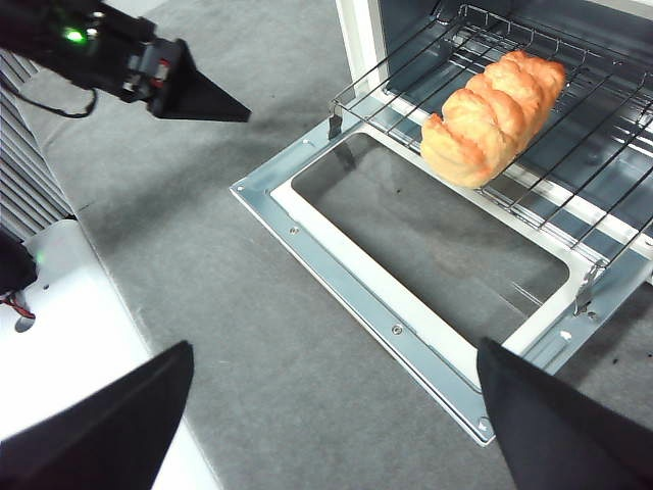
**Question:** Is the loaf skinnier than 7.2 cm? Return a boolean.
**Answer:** True

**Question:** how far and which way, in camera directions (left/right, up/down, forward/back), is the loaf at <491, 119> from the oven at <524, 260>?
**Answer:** Left 5.2 cm; up 9.1 cm; back 7.4 cm

